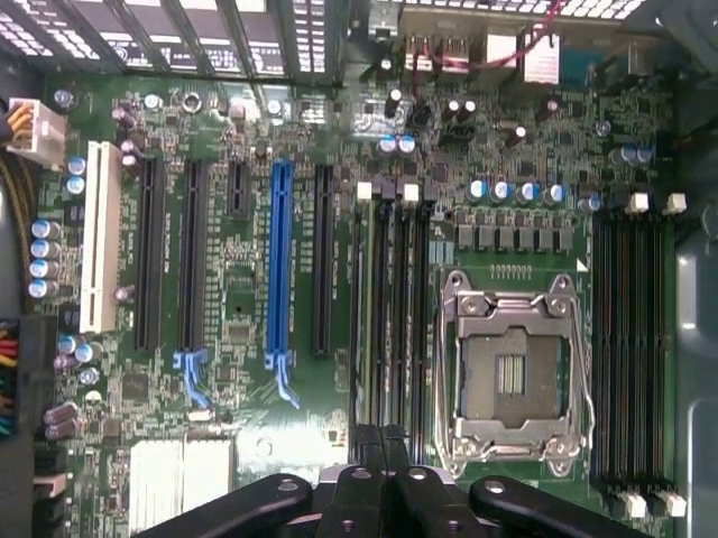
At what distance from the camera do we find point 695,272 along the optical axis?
8.96 inches

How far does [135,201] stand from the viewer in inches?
8.39

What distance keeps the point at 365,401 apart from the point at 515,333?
0.083 m

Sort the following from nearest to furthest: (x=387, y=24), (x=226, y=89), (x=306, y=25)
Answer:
(x=306, y=25)
(x=387, y=24)
(x=226, y=89)

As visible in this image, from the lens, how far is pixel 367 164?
22.2cm

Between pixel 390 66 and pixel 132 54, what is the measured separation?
11.9 cm

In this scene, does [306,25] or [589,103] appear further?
[589,103]

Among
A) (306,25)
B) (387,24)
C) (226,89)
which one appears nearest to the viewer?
(306,25)

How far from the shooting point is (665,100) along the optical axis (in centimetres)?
23.8

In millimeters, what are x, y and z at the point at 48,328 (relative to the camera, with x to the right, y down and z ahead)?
(-141, 25, 199)

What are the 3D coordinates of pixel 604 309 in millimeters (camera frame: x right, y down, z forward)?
(127, 19, 227)

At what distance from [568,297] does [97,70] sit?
0.258 metres

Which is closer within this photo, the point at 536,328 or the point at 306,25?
the point at 306,25

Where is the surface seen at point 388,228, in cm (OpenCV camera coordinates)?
(1.5, -2.3, 21.9)

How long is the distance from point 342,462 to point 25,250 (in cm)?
18.1

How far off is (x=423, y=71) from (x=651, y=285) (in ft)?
0.528

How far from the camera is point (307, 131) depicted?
22.1 cm

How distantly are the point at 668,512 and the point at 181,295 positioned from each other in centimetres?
25.9

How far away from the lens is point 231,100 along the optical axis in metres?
0.218

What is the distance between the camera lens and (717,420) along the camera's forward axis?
21.2 cm

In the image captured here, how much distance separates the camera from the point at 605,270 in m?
0.228

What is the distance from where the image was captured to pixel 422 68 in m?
0.211

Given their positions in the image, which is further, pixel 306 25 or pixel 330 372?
pixel 330 372
